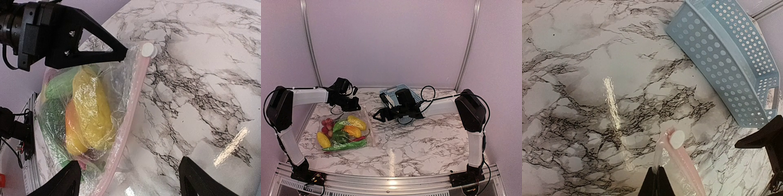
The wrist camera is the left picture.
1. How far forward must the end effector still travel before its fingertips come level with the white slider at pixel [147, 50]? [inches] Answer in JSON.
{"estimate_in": 3.3}
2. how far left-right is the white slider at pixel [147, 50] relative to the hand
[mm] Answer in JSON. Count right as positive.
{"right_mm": 19}
